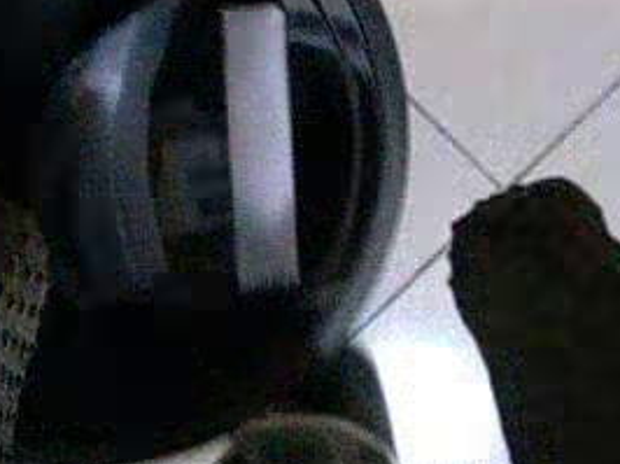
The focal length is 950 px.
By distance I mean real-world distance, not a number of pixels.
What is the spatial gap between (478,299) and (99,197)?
1.613ft

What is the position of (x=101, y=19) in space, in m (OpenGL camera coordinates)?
(-0.125, 0.127, -0.550)

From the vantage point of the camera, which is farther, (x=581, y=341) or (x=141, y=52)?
(x=141, y=52)

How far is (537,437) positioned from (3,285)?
5.1 cm

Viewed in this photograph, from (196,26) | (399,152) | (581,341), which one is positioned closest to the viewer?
(581,341)

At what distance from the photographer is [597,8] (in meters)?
0.578

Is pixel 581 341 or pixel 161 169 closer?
pixel 581 341

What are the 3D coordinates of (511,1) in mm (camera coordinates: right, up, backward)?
(121, 141, -583)

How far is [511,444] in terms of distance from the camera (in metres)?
0.101

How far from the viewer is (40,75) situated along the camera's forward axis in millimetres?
555

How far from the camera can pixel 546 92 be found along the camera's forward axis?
0.587m

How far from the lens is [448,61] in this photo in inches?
23.26

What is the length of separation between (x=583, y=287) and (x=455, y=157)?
0.531 meters

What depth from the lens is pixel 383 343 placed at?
0.600m

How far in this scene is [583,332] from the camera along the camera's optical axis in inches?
3.06

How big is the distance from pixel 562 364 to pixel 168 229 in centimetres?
49.9

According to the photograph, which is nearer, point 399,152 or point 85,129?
point 399,152

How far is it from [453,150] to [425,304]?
3.81 inches

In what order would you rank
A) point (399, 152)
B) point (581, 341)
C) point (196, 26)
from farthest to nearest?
point (196, 26) → point (399, 152) → point (581, 341)

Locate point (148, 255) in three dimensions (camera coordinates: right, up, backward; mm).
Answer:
(-99, -14, -570)

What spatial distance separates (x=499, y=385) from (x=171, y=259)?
47.9 centimetres

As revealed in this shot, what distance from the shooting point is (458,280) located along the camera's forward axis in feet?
0.366

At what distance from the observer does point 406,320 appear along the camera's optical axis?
0.597 m
